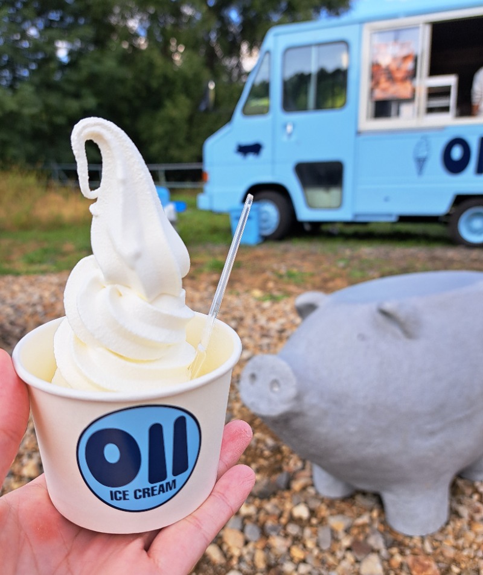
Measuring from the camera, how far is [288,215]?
21.5 ft

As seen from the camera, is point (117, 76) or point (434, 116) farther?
point (117, 76)

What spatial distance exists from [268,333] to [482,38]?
505cm

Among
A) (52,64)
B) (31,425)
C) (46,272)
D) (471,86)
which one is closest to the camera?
(31,425)

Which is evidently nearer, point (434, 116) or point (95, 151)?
point (434, 116)

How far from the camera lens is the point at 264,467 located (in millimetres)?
2166

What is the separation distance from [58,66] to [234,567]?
48.7 feet

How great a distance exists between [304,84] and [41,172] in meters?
9.15

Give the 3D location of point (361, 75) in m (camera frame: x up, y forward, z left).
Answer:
(2.55, 5.86, -1.44)

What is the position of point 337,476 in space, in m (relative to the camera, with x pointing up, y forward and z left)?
(-0.72, 1.86, -0.36)

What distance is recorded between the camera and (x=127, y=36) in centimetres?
1589

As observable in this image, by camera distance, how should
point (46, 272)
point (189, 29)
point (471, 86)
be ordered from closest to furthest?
1. point (46, 272)
2. point (471, 86)
3. point (189, 29)

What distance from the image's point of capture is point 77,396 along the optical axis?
0.84 m

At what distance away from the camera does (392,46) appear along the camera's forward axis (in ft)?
18.9

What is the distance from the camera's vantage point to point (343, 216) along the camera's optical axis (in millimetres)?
6273

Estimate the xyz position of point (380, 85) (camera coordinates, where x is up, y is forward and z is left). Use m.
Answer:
(2.43, 5.87, -1.67)

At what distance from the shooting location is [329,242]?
6.62 meters

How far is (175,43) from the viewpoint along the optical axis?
16656 mm

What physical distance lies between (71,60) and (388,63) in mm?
11391

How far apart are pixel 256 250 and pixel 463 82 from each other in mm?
3535

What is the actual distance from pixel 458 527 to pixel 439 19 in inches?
220

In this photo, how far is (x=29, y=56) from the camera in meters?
13.1

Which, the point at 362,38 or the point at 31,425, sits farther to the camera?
the point at 362,38
